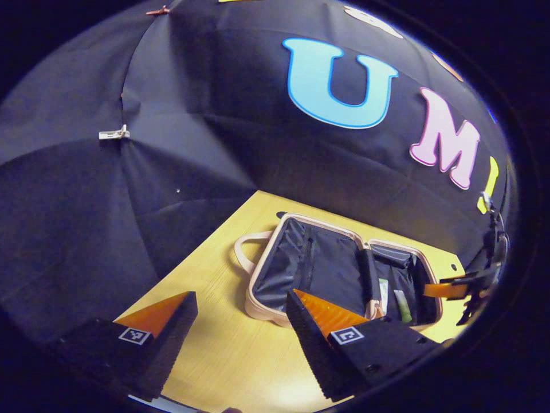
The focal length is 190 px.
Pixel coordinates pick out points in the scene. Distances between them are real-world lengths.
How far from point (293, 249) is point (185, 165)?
434 millimetres

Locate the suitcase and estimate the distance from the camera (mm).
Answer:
(277,312), 242 mm

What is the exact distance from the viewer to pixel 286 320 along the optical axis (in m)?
0.25

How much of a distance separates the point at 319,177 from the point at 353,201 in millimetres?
156

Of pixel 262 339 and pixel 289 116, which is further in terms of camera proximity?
pixel 289 116

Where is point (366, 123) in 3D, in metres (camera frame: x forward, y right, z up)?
(0.409, 0.261, 0.253)

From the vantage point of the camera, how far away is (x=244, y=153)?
22.78 inches

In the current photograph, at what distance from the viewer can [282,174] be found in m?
0.61

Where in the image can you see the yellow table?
[219,355]

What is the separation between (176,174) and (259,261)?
417 mm

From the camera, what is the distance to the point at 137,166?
41.9 centimetres

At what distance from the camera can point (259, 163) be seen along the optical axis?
59.5 cm

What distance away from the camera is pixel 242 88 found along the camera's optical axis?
16.64 inches

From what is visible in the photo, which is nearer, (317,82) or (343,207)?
(317,82)

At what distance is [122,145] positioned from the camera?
36.0cm

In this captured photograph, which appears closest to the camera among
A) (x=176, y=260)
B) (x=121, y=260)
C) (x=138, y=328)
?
(x=138, y=328)

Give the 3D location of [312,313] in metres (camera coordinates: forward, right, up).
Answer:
(0.106, 0.030, -0.083)

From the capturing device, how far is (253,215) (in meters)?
0.56

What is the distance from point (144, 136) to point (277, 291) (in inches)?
22.22
